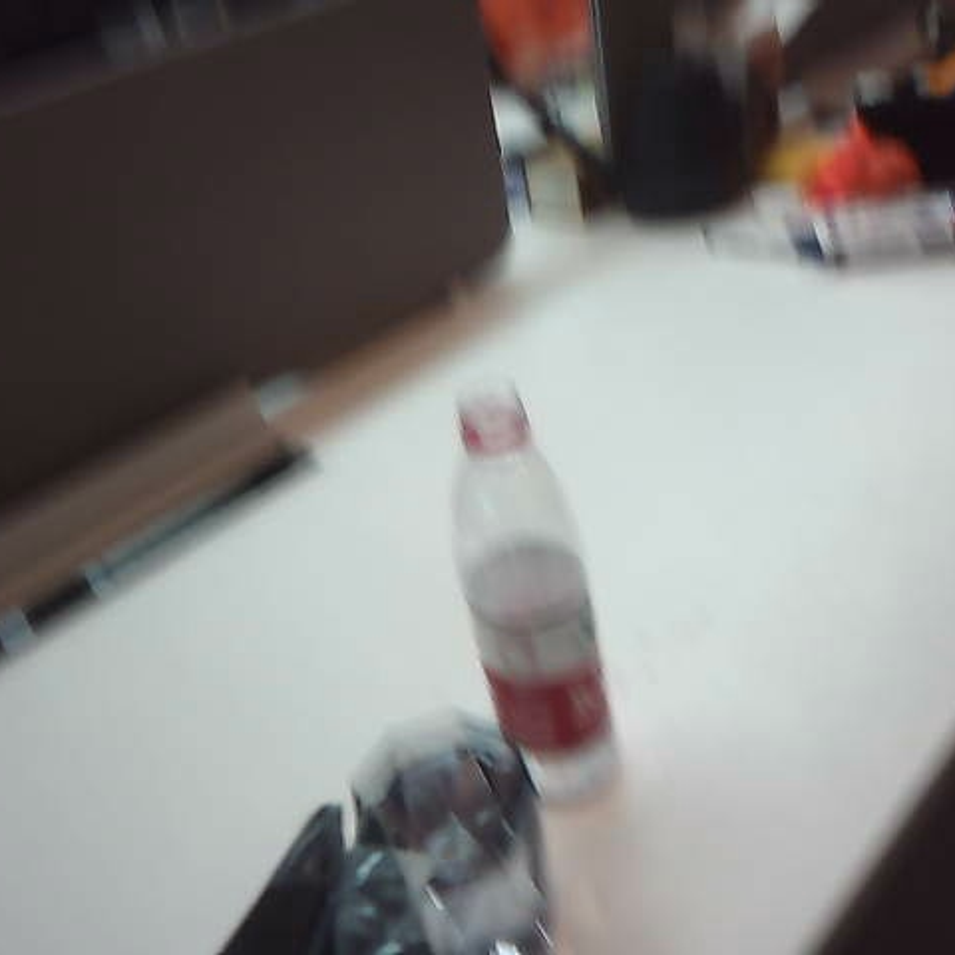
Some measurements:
- Looking at the image, is the bottle located at x=524, y=577 situated on the gripper's left or right?
- right
- How far to go forward till I'm level with the bottle located at x=524, y=577?
- 28.5 centimeters
